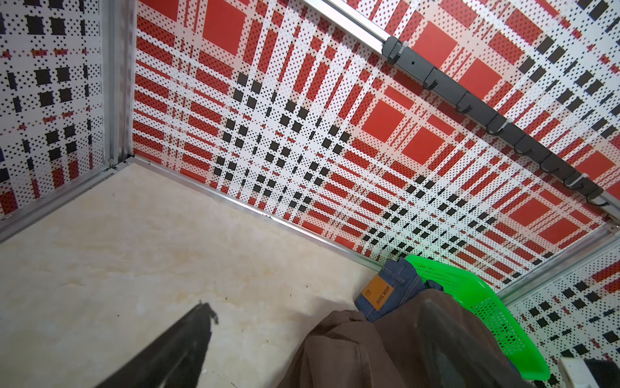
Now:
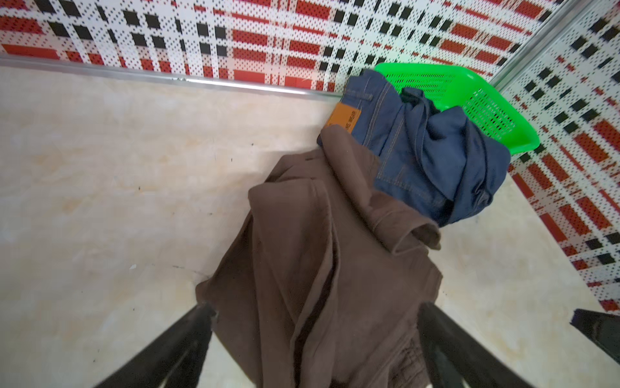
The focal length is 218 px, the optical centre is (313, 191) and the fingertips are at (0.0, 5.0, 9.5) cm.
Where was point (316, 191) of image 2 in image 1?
[360, 358]
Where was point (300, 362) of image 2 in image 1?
out of view
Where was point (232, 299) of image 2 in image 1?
out of view
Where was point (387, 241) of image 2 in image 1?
out of view
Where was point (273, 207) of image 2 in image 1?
[328, 363]
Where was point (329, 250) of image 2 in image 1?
out of view
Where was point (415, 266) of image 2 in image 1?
out of view
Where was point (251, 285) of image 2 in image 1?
out of view
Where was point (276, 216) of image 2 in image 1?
[330, 373]
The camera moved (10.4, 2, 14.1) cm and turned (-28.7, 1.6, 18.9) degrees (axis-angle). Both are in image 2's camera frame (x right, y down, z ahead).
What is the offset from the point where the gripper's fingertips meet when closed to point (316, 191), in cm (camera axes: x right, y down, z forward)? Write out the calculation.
Same point in image 1: (360, 358)
Lens distortion: small
Without the rotation = (360, 358) rotated by (28.7, -1.6, -18.9) degrees = (372, 208)
Disparity in x = 372 − 316 = 56 px
Pixels from centre = 372 − 313 = 59 px
Depth = (focal length × move right − pixels from centre × move ahead) ÷ disparity = (218 × 10.4 − 59 × 14.1) ÷ 56 = (2267.2 − 831.9) ÷ 56 = 1435.3 ÷ 56 = 25.6 cm
Right of the camera = (x − centre x) × depth ÷ focal length = (316 − 313) × 25.6 ÷ 218 = 0.4 cm
Down from the camera = (y − centre y) × depth ÷ focal length = (191 − 191) × 25.6 ÷ 218 = 0.0 cm
From the fingertips = (right, down, depth) − fingertips = (0.4, 0.0, 25.6) − (0.0, 5.0, 9.5) = (0.4, -5.0, 16.1) cm
Would closing now pinch that exact spot? no
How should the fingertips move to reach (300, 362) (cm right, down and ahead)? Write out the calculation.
Same point in image 1: out of view, so can't triangulate
Depth ≈ 15.4 cm
Right of the camera ≈ -0.9 cm
Down from the camera ≈ 11.3 cm
From the fingertips = (right, down, depth) − fingertips = (-0.9, 11.3, 15.4) − (0.0, 5.0, 9.5) = (-0.9, 6.3, 5.9) cm
Would closing now pinch that exact spot? no
